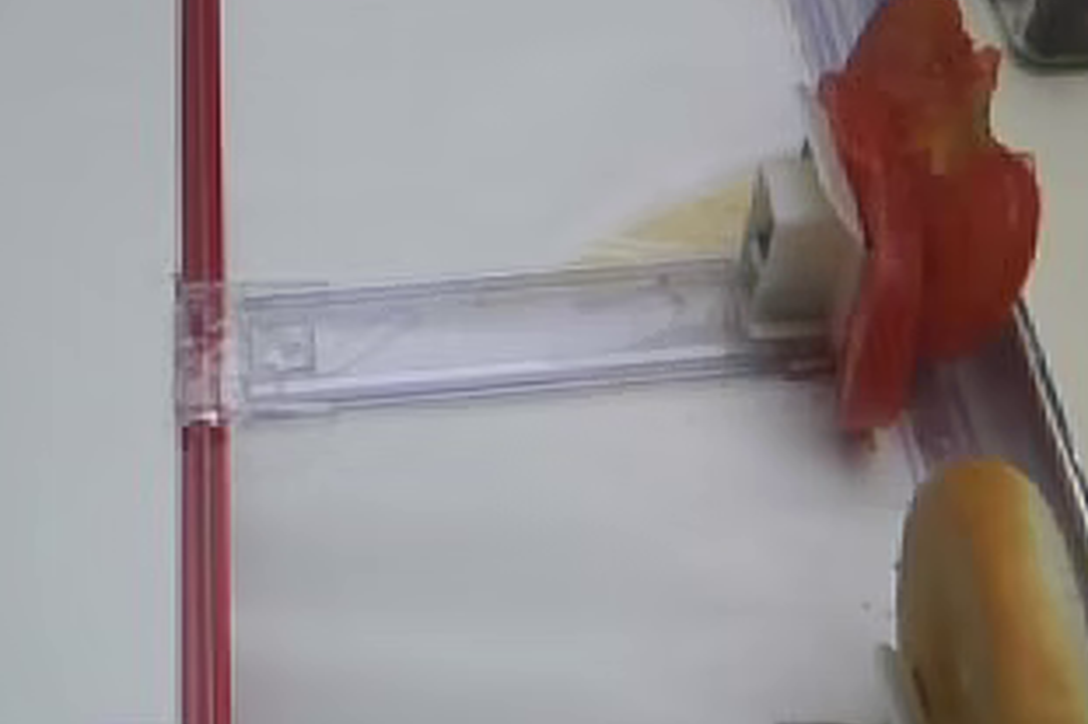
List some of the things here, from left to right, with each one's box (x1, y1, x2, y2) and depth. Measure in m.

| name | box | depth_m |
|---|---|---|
| red tomato slice | [819, 80, 924, 434] | 0.352 |
| red tomato slice | [920, 143, 1039, 360] | 0.356 |

